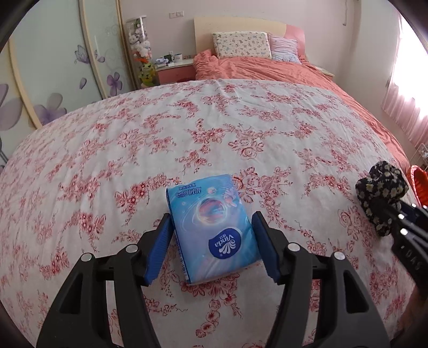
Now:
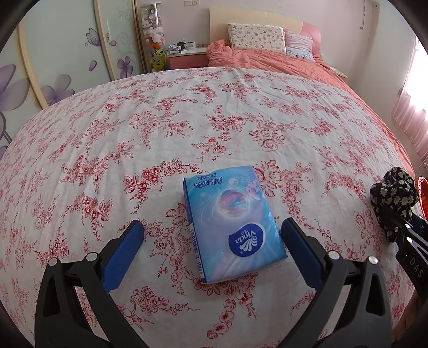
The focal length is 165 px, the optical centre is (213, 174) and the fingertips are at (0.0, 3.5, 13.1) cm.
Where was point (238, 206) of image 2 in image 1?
[216, 213]
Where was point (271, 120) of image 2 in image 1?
[250, 128]
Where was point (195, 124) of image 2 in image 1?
[178, 139]
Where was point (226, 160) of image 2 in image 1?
[206, 172]
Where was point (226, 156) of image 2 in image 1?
[207, 168]
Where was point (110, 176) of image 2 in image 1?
[102, 193]
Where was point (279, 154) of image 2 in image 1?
[257, 161]
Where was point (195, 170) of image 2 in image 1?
[178, 183]
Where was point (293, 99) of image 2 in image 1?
[274, 105]
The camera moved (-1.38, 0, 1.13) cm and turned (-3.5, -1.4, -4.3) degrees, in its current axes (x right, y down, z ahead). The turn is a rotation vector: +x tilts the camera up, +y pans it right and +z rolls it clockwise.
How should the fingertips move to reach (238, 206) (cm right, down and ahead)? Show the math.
Match in image 1: (216, 213)
Lens distortion: small
Corrected for the turn = (216, 213) rotated by (3.5, 1.4, 4.3) degrees = (217, 203)
Parallax in x = 217 - 238 = -21 px
Pixels from centre = 217 - 213 = 4 px
Depth = (focal length × move right - pixels from centre × move ahead) / parallax = (165 × (-1.38) - 4 × 1.13) / (-21) = (-227.7 - 4.52) / (-21) = -232.22 / (-21) = 11.1 cm
Right of the camera = (x - centre x) × depth / focal length = (238 - 213) × 11.1 / 165 = 1.7 cm
Down from the camera = (y - centre y) × depth / focal length = (206 - 174) × 11.1 / 165 = 2.2 cm
Offset = (right, down, depth) - fingertips = (1.7, 2.2, 11.1) - (0.0, 3.5, 13.1) = (1.7, -1.3, -2.0) cm
Would the fingertips close on that exact spot? maybe
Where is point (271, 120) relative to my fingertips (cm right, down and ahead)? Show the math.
Match in image 1: (250, 128)
Lens distortion: too large to triangulate
Estimated depth ≈ 19.1 cm
Right of the camera ≈ 7.3 cm
Down from the camera ≈ -6.9 cm
Offset = (right, down, depth) - fingertips = (7.3, -6.9, 19.1) - (0.0, 3.5, 13.1) = (7.3, -10.4, 6.0) cm
Would the fingertips close on that exact spot? no
